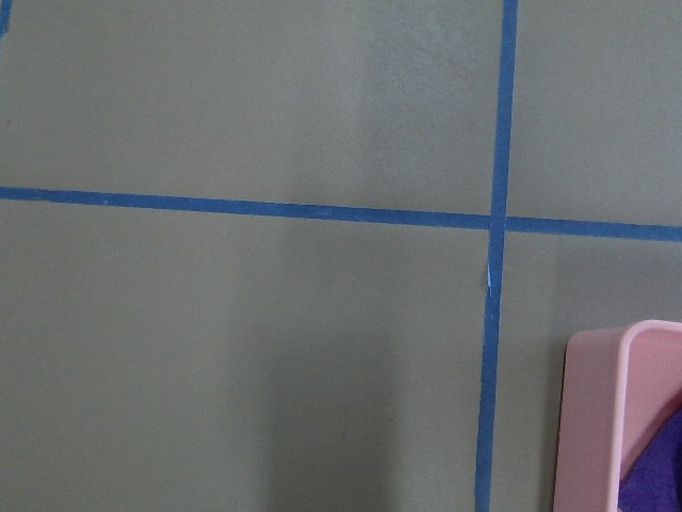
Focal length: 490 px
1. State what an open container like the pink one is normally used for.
It is normally used for holding or storing small items.
2. What's the depth of the pink tray @ [597, 428] in this frame? A rough figure will do.
25 centimeters from the camera.
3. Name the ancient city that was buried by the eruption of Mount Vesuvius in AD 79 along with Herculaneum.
Pompeii
4. Can you tell me which is farther away, the point at [35, 218] or the purple cloth @ [655, 483]?
Looks like the point at [35, 218].
5. Between the purple cloth @ [655, 483] and the pink tray @ [597, 428], what's the distance? A rough figure will do.
About 10 centimeters, straight-line.
6. What's the distance from my viewpoint to the point at [259, 416]? A rough figure will do.
Looks like 34 centimeters.
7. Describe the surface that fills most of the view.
It is a plain, flat grey surface marked with crossing strips of tape.
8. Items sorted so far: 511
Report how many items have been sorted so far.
511 items
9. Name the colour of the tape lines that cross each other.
Blue
